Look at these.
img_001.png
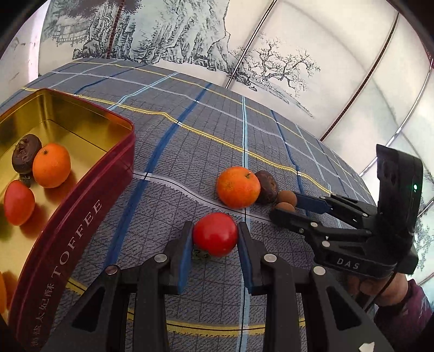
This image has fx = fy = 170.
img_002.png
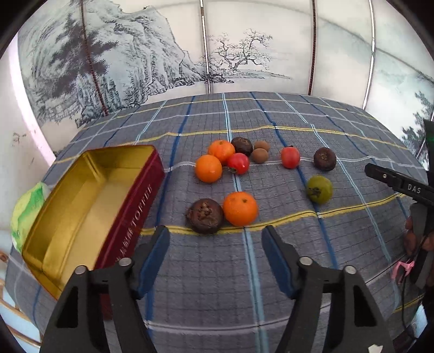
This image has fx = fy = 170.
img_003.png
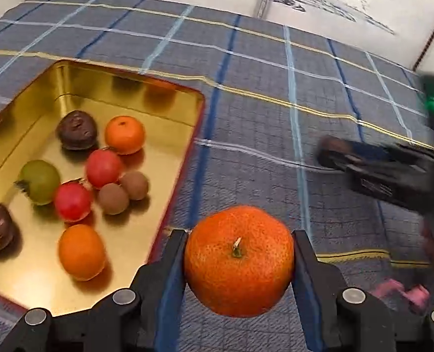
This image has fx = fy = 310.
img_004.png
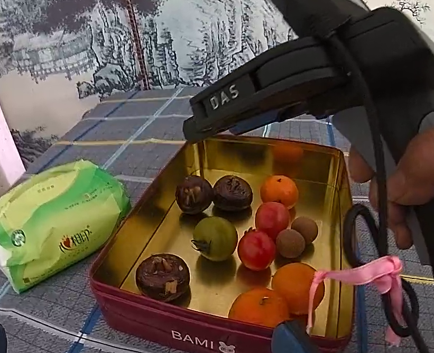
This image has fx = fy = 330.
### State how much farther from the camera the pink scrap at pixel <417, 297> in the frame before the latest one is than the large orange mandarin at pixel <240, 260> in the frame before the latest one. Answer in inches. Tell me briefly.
Close to 3.8 inches.

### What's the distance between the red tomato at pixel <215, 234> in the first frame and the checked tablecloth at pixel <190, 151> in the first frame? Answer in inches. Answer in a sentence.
My estimate is 4.6 inches.

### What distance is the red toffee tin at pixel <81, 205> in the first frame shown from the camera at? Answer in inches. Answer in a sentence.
Its depth is about 2.7 inches.

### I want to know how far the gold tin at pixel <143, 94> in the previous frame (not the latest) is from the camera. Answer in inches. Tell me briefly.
12.0 inches.

